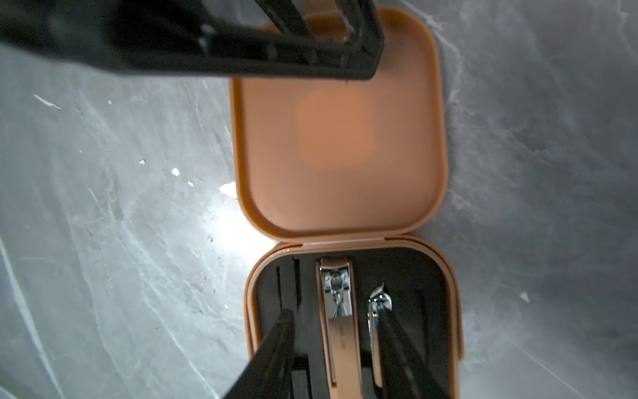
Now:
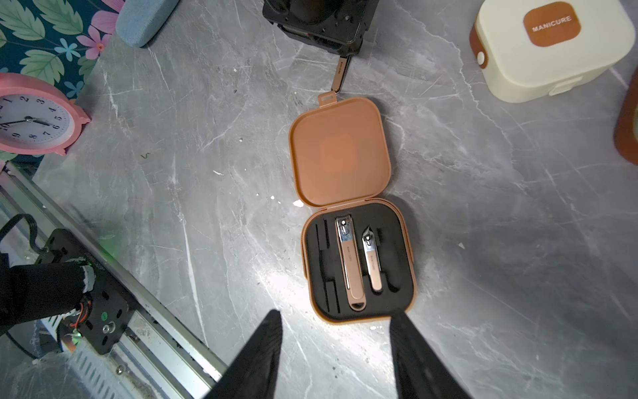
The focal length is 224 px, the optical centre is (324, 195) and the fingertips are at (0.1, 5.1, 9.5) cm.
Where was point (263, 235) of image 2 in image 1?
[160, 245]
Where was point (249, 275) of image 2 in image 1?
[139, 314]
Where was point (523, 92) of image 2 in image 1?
out of view
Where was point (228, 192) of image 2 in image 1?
[77, 150]
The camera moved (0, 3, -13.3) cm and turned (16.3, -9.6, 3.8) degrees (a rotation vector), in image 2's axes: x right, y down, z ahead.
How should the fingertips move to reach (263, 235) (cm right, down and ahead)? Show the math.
In image 1: (160, 245)
Lens distortion: small
Corrected for the turn = (160, 245) rotated by (-16.3, 9.6, -3.8) degrees = (203, 319)
Parallax in y = 319 - 235 = 84 px
Pixels from centre = 319 - 195 = 124 px
Depth = (focal length × move down - pixels from centre × move ahead) / parallax = (224 × 3 - 124 × (-13.3)) / 84 = (672 - (-1649.2)) / 84 = 2321.2 / 84 = 27.6 cm
Right of the camera ≈ -7.6 cm
Down from the camera ≈ 4.5 cm
From the fingertips = (right, down, depth) - fingertips = (-7.6, 4.5, 27.6) - (0.1, 5.1, 9.5) = (-7.7, -0.6, 18.1) cm
Is that point where the fingertips would close? no
